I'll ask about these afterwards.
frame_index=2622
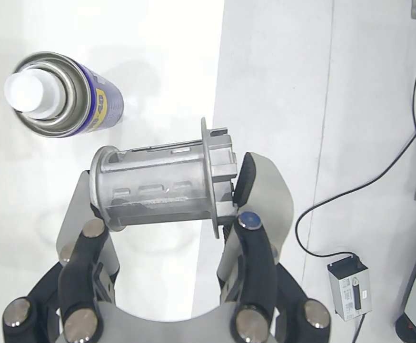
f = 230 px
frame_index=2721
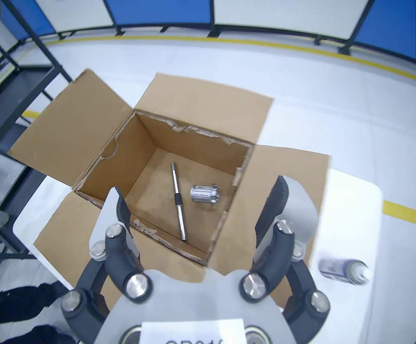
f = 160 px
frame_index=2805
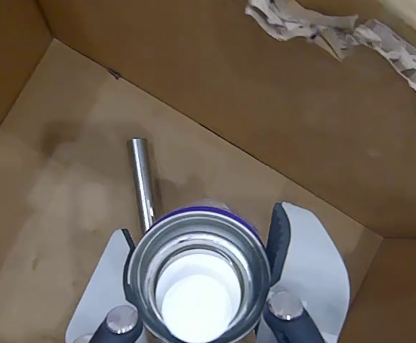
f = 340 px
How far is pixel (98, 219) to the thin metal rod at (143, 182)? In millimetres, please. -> 44
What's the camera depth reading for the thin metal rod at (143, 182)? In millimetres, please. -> 251
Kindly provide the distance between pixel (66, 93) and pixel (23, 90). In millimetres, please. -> 30
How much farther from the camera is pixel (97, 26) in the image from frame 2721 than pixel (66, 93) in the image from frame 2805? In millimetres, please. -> 1708
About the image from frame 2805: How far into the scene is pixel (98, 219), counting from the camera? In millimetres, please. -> 254
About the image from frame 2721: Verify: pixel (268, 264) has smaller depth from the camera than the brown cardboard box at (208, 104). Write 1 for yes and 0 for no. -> 1
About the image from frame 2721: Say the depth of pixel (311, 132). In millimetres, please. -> 1171
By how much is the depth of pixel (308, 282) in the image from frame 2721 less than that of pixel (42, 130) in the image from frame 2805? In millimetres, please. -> 177
